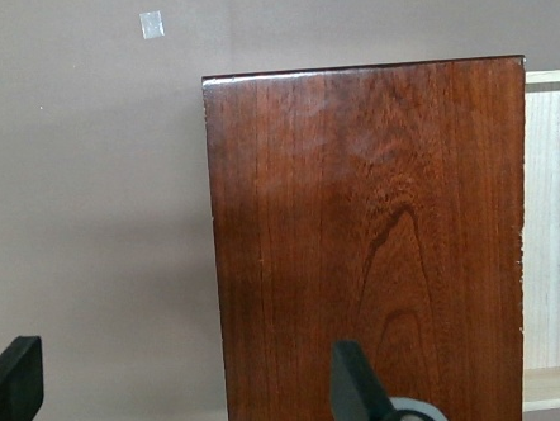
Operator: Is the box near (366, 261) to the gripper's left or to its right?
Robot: right
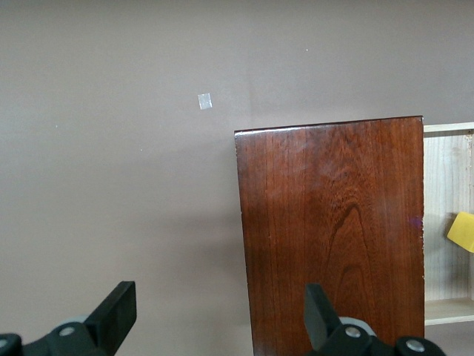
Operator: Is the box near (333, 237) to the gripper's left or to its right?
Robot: right
